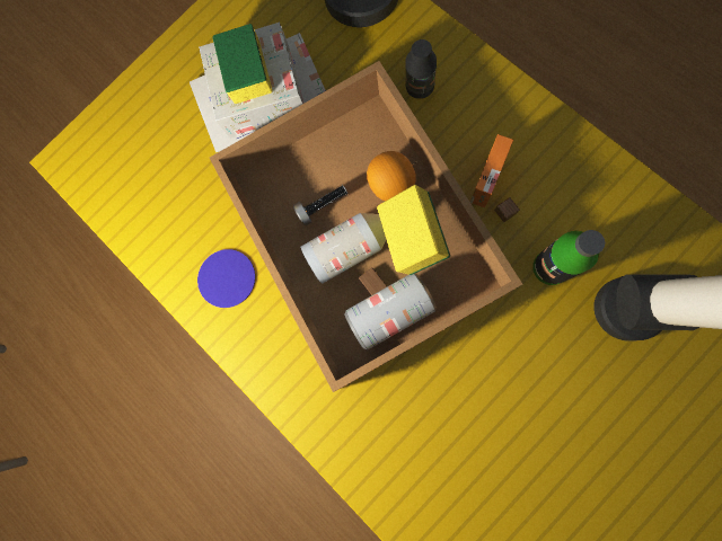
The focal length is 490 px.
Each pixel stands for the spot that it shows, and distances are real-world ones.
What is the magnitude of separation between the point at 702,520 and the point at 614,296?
1.058 ft

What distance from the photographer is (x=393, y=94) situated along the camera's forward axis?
0.739 metres

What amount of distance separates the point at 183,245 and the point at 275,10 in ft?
1.466

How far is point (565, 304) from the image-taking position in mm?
735

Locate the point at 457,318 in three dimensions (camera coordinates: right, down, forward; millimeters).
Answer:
(133, 66, 673)

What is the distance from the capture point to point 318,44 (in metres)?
0.850

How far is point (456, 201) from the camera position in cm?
72.1

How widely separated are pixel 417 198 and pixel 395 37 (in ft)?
1.144

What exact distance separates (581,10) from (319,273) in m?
1.539

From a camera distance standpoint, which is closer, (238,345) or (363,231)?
(363,231)

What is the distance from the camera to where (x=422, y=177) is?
0.788 metres

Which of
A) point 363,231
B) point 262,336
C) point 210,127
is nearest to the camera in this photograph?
point 363,231

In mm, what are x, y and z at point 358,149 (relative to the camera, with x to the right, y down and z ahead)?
(-5, -200, 807)

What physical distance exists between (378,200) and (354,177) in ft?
0.181

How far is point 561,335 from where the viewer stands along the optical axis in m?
0.728

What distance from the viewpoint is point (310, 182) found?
0.805 meters

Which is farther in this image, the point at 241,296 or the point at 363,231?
the point at 241,296

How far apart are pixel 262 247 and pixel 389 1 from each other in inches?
18.36

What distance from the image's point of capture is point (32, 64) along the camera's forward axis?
6.075ft

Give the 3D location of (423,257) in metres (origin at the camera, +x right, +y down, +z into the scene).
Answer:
(0.083, -0.017, 0.647)

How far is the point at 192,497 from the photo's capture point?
152.2 cm

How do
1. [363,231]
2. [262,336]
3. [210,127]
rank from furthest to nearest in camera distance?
[210,127]
[262,336]
[363,231]
